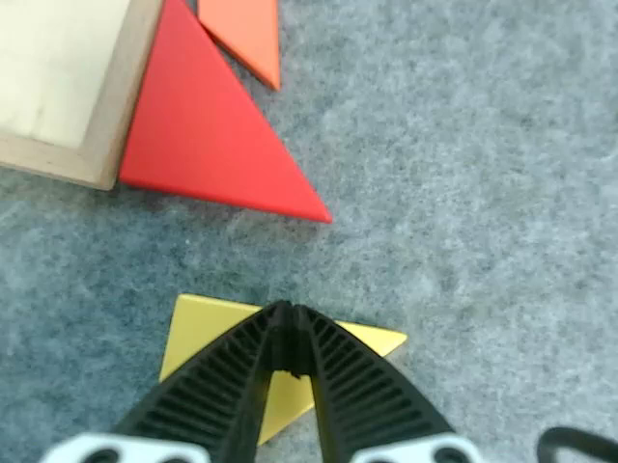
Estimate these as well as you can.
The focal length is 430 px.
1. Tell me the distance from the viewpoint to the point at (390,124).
143 mm
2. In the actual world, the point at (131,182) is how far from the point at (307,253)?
58 mm
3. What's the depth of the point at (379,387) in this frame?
92 mm
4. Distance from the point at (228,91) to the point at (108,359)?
91 mm
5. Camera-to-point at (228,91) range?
137 mm
